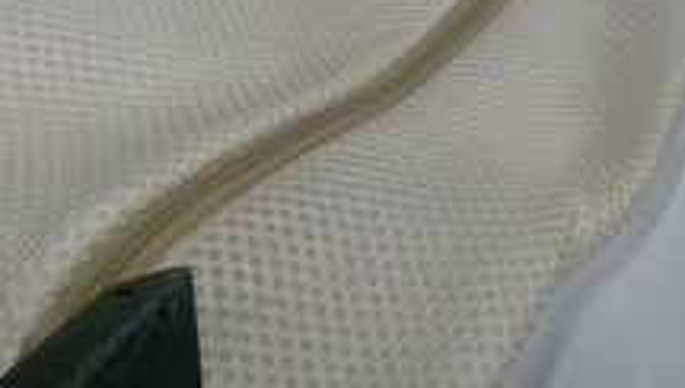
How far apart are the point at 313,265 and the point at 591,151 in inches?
3.71

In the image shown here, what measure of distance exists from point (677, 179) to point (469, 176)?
0.207ft

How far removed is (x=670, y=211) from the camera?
186mm

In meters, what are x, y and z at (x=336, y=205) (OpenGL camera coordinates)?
(-0.001, -0.003, -0.172)

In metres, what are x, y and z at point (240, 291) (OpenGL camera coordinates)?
(-0.022, -0.021, -0.151)

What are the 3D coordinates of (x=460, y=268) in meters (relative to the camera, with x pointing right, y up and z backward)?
(0.029, -0.018, -0.165)

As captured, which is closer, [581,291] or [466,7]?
[581,291]

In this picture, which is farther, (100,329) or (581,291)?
(581,291)

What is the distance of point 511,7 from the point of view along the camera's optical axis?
245mm

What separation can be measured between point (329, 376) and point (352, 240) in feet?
0.11

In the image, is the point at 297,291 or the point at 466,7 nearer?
the point at 297,291

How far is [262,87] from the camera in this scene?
207 millimetres

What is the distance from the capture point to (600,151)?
0.656 ft

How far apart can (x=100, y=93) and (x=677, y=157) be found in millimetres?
167

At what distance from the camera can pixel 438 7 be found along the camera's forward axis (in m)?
0.24

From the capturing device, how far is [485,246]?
0.560 feet

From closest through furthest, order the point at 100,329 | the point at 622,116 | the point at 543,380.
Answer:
the point at 100,329, the point at 543,380, the point at 622,116

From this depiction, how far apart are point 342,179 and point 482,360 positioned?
0.194ft

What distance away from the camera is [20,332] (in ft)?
0.44

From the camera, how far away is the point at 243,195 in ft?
0.56

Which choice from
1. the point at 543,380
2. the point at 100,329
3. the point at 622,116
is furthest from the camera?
the point at 622,116

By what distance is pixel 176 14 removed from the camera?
22.5 centimetres
